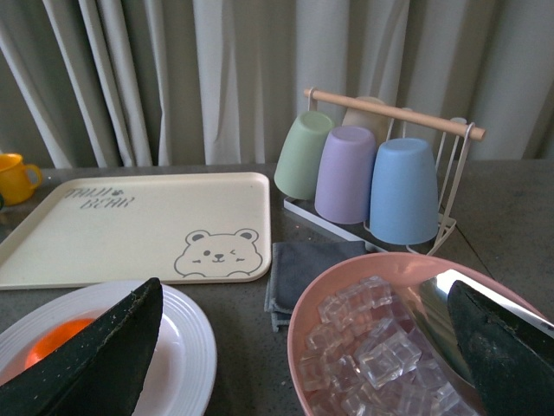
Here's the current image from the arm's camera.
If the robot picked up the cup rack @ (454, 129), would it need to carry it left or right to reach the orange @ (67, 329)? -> Left.
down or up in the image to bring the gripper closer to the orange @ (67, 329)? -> Down.
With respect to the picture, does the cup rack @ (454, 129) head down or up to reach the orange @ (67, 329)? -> Down.
